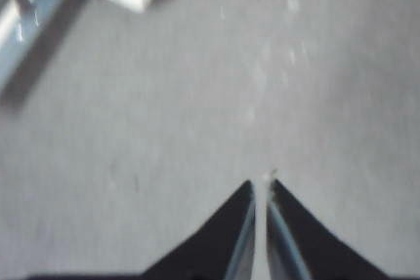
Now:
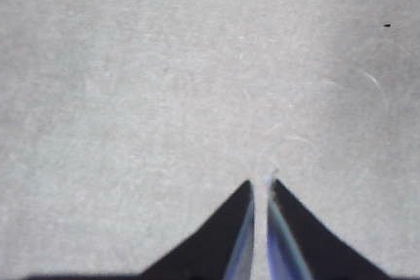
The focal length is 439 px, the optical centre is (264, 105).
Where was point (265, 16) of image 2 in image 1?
hidden
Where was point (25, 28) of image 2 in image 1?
[97, 220]
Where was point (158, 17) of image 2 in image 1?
hidden
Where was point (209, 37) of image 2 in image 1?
hidden
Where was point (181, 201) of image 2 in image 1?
out of view
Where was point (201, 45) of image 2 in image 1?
hidden
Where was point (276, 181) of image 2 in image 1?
on the gripper
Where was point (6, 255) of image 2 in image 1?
out of view
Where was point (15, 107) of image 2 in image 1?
out of view
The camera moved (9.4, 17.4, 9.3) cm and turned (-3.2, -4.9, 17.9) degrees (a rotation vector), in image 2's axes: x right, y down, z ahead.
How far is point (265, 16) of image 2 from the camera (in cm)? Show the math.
Same point in image 1: hidden, so can't triangulate
Depth ≈ 34.0 cm
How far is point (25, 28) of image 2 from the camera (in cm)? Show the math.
Same point in image 1: (97, 220)
Lens distortion: small
Without the rotation = (97, 220) rotated by (3.2, 4.9, -17.9) degrees = (178, 230)
Shift in y = 230 - 28 = 202 px
Pixels from centre = 230 - 105 = 125 px
Depth = (focal length · move down - pixels from centre · move ahead) / shift = (439 · 17.4 - 125 · 9.3) / 202 = (7638.6 - 1162.5) / 202 = 6476.1 / 202 = 32.1 cm
